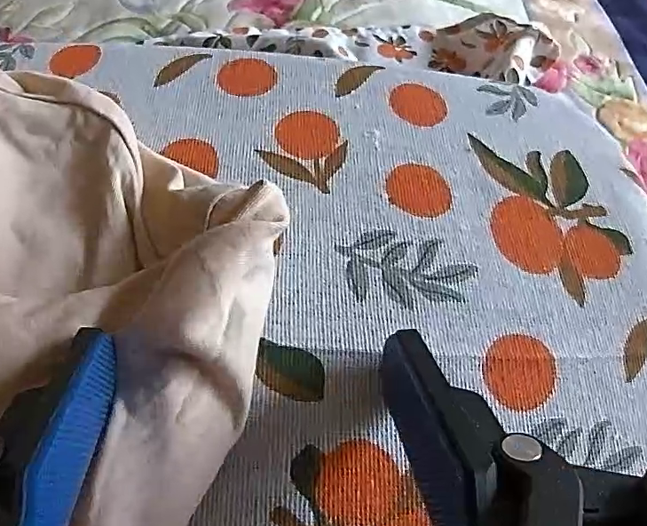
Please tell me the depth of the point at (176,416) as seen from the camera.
Its depth is about 106 mm.
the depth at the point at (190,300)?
Around 112 mm.
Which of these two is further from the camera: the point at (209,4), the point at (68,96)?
The point at (209,4), by depth.
